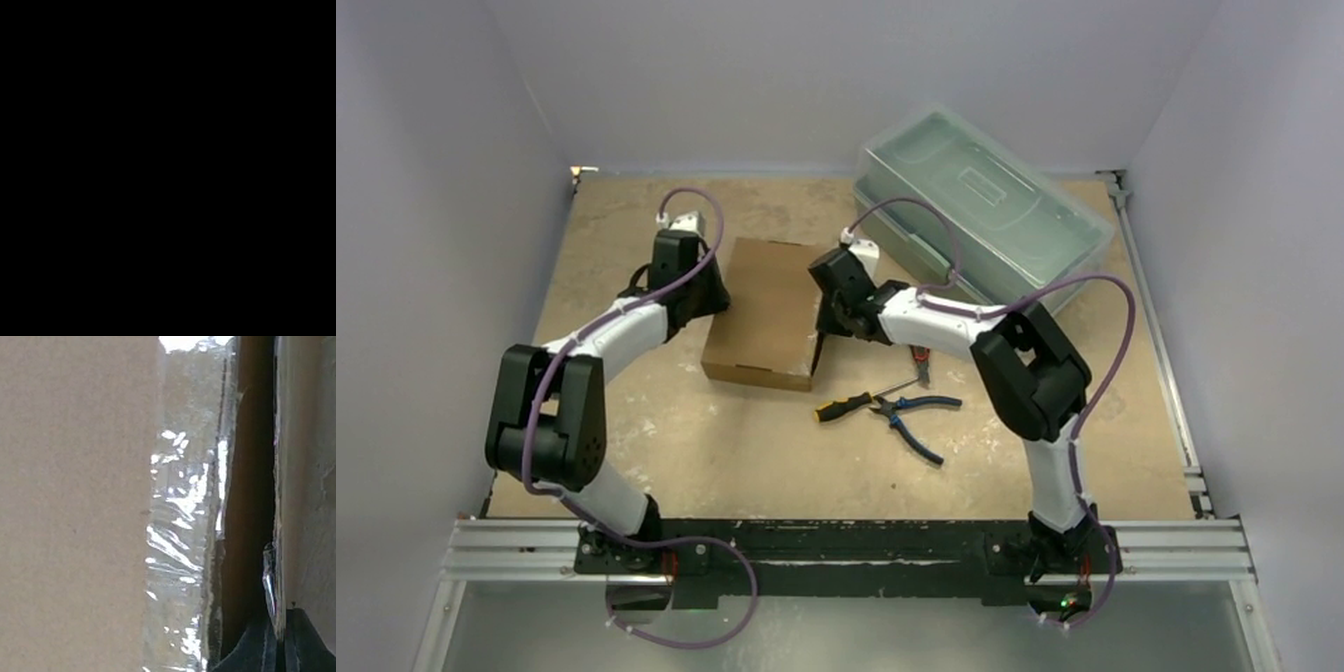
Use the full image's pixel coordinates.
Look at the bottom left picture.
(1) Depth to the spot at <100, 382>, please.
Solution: Approx. 17.0 cm
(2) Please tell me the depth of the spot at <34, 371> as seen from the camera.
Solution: Approx. 18.3 cm
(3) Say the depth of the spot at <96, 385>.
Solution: Approx. 17.1 cm
